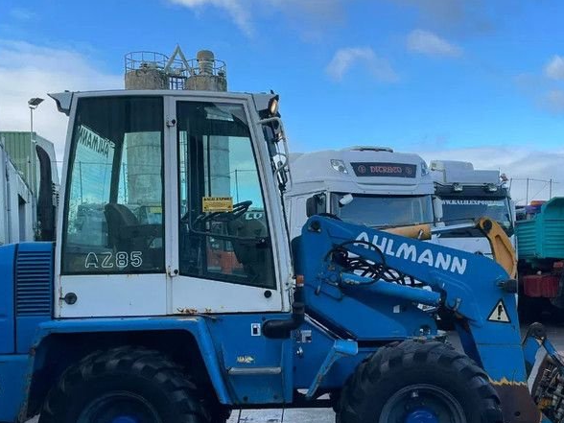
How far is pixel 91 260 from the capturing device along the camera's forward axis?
5277mm

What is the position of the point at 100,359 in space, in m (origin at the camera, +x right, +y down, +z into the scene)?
(-1.19, 0.97, 5.08)

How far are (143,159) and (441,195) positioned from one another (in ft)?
37.4

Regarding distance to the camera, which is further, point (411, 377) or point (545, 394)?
point (545, 394)

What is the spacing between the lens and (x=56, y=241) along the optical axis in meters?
5.30

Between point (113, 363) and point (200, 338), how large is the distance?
22.9 inches

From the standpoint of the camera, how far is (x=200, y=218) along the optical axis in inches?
209

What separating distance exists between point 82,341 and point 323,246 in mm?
1837

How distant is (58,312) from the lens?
17.2 feet

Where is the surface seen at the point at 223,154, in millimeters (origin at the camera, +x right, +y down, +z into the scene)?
(-397, -387, 5405)

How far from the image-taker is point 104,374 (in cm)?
504

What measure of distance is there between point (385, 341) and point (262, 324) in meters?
1.01

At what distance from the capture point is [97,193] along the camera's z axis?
5.33m

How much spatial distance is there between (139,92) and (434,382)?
9.12ft

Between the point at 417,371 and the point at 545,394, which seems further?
the point at 545,394

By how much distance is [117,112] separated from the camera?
17.7 feet

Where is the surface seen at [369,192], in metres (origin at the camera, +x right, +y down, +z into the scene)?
(1.51, -0.33, 13.37)

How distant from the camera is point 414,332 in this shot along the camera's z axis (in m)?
5.74

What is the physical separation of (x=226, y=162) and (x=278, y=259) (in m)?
0.76

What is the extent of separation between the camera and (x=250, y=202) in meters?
5.37
